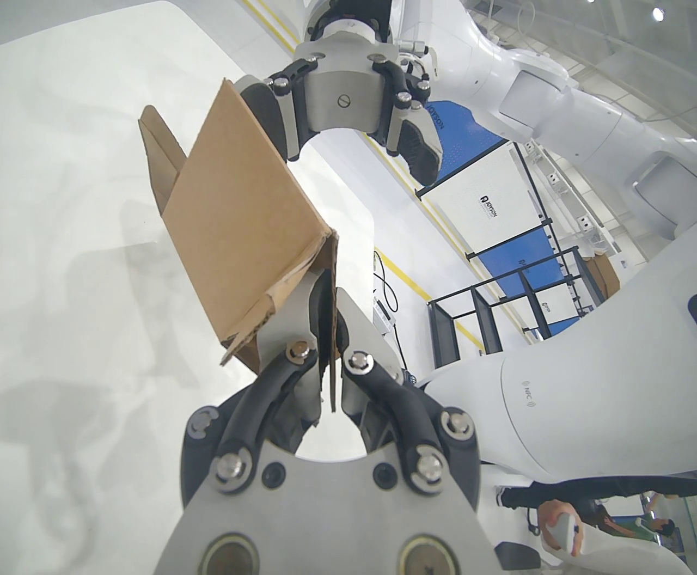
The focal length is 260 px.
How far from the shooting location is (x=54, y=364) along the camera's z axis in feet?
0.562

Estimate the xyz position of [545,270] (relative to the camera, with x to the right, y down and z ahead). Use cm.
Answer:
(269.3, -27.3, 319.9)

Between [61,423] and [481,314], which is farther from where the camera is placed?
[481,314]

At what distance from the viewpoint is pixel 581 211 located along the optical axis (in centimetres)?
373.5

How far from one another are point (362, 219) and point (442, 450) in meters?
0.635

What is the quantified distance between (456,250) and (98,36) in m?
3.711

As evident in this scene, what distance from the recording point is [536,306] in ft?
5.536

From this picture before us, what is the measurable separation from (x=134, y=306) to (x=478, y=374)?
0.521 m

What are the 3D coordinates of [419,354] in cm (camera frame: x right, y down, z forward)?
(61.2, 44.6, 185.3)

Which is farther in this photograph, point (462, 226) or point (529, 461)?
point (462, 226)

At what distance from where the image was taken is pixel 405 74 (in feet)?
0.496

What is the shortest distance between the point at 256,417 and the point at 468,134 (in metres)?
3.410

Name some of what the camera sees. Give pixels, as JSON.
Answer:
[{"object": "carton", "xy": [240, 216]}]

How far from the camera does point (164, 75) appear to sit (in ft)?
1.110

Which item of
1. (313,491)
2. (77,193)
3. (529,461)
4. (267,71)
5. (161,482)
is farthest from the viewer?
(267,71)

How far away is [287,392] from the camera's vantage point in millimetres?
77

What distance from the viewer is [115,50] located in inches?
11.44

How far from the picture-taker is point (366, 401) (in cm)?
7.7
